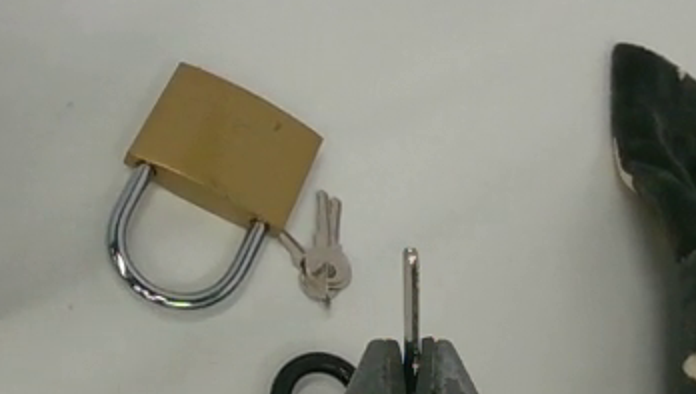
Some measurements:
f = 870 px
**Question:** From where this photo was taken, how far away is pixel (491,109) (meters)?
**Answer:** approx. 0.440 meters

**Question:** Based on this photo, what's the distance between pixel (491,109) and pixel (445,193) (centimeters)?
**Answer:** approx. 6.1 centimeters

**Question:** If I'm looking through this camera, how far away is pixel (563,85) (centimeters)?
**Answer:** approx. 46.9 centimeters

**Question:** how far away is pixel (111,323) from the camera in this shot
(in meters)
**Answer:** approx. 0.320 meters

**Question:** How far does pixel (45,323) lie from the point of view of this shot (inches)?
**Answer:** approx. 12.3 inches

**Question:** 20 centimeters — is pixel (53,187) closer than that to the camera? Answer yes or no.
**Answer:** no

